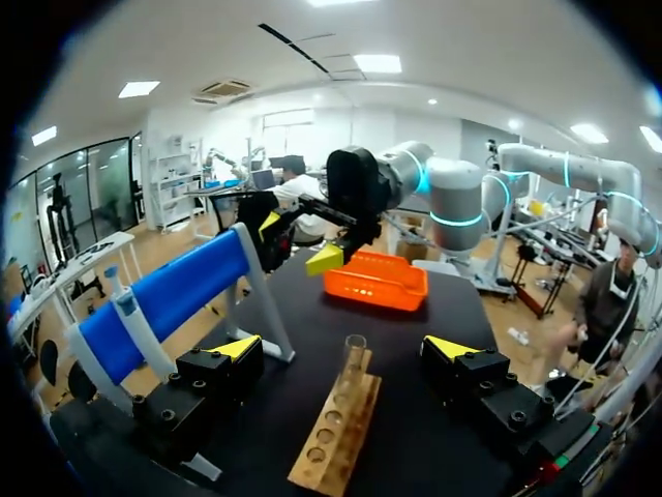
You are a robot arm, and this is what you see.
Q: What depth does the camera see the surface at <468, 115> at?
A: 347.8 cm.
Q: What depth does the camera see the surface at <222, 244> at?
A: 27.3 cm.
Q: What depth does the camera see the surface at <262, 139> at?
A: 535.0 cm.
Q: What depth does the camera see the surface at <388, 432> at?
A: 27.2 cm.
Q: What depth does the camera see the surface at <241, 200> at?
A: 118.0 cm.
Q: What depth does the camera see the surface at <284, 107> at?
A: 445.8 cm.
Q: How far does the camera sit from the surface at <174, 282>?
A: 19.7 cm.
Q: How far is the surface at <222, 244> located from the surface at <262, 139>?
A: 647.7 cm.
